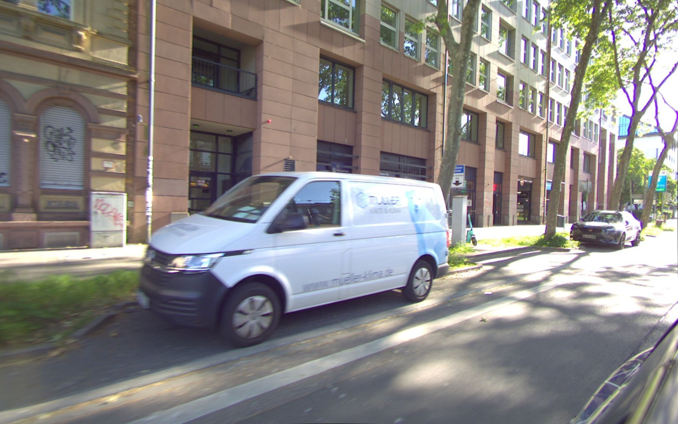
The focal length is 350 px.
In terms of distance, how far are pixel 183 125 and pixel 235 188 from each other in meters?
9.63

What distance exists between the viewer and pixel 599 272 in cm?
848

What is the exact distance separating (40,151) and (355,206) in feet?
29.8

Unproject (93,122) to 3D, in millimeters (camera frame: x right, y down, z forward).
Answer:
(-6500, -2230, 9465)

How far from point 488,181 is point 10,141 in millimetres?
23181

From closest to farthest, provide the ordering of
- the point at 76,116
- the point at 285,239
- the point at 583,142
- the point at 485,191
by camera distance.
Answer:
1. the point at 285,239
2. the point at 76,116
3. the point at 485,191
4. the point at 583,142

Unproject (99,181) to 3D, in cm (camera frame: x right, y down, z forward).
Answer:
(-644, -71, 960)

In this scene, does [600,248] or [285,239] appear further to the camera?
[600,248]

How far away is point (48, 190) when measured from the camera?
907cm

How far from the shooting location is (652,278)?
7.91 m

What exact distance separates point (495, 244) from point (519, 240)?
1747mm

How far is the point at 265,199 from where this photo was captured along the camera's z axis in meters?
4.02

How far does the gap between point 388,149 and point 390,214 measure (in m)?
12.9

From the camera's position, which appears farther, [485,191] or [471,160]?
[485,191]

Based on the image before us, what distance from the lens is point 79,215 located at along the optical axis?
942cm

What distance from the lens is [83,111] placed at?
9.46 metres

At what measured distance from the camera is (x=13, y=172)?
340 inches

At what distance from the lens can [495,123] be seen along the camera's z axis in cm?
2345

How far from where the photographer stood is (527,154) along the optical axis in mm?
27804

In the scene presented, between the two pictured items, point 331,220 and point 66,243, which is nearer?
point 331,220

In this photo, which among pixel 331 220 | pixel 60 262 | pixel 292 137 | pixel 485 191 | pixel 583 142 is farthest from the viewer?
pixel 583 142

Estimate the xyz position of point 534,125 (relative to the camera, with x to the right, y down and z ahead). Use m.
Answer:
(15.69, -6.21, 27.48)

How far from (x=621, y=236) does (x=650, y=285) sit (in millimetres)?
8508
